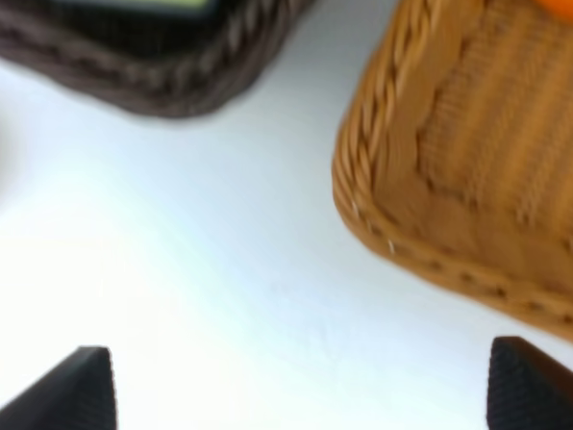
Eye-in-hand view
Relative to the camera, the spot at [392, 333] sits at a depth of 0.27 m.
The distance from the camera to the spot at [520, 301] comes out to 0.20 m.
The estimated distance from the spot at [494, 199] to the spot at [69, 337] is 0.20 m.
The estimated depth of the spot at [494, 199] from the camera is 0.25 m.
As the crow flies, the spot at [520, 301] to the spot at [292, 265] is 0.10 m.
The image puts the spot at [255, 88] at a depth of 0.27 m.
The range from the camera to the spot at [22, 266] is 0.27 m.
The spot at [69, 337] sits 0.27 m from the camera.
